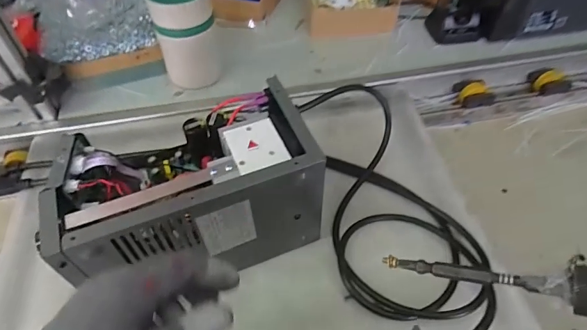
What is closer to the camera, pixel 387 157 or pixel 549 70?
pixel 387 157

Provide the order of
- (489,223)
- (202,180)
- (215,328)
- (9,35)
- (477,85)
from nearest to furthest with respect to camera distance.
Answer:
(215,328) → (202,180) → (9,35) → (489,223) → (477,85)

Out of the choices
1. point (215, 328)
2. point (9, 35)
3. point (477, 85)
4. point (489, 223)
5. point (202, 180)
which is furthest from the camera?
point (477, 85)

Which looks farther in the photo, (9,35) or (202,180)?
(9,35)

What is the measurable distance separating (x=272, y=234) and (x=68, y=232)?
0.21 meters

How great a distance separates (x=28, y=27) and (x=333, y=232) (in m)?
0.60

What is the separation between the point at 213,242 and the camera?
1.306ft

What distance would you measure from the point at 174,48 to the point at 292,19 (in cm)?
28.2

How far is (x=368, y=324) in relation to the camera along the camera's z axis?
0.42 metres

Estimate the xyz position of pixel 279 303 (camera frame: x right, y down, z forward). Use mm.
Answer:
(-16, 155, 439)

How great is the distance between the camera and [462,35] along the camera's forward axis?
749 mm

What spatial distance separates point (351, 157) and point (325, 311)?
0.754ft

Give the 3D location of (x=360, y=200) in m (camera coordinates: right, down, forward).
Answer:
(0.089, 0.047, 0.520)

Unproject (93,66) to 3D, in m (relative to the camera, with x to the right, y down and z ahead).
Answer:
(-0.329, -0.162, 0.649)

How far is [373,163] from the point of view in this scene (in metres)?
0.55

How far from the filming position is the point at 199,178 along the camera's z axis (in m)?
0.38

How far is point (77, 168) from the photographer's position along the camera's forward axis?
380 millimetres

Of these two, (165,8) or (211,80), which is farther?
(211,80)

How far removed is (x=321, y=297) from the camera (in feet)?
1.46

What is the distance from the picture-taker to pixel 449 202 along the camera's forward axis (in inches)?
20.24

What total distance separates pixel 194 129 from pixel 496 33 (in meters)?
0.61

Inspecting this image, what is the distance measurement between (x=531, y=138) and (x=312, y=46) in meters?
0.43

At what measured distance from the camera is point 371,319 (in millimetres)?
426
